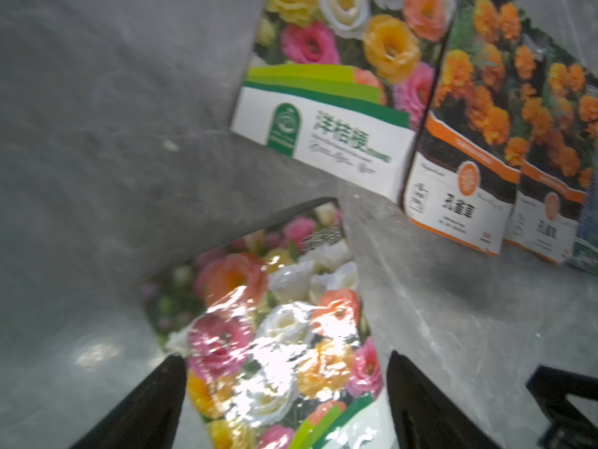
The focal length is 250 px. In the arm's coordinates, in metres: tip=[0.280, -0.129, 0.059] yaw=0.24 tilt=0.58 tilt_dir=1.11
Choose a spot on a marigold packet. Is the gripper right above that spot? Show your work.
Marigold packet: pixel (257, 309)
Spot straight below the gripper: (259, 319)
Gap right in the image ~ -0.001 m
Gap up in the image ~ 0.005 m
Image right, in the arm's axes = (cos(yaw), sin(yaw)) = (cos(0.24), sin(0.24)) = (0.971, 0.238)
Image up, in the arm's axes = (-sin(yaw), cos(yaw)) = (-0.238, 0.971)
Move = gap right * image right + gap up * image up = -0.001 * (0.971, 0.238) + 0.005 * (-0.238, 0.971) = (-0.002, 0.005) m
Target = tip + move = (0.280, -0.129) + (-0.002, 0.005) = (0.278, -0.124) m
Length of the move = sqrt((-0.002)**2 + 0.005**2) = 0.005 m
Lined up (within 0.02 m)? 0.005 < 0.02, so yes
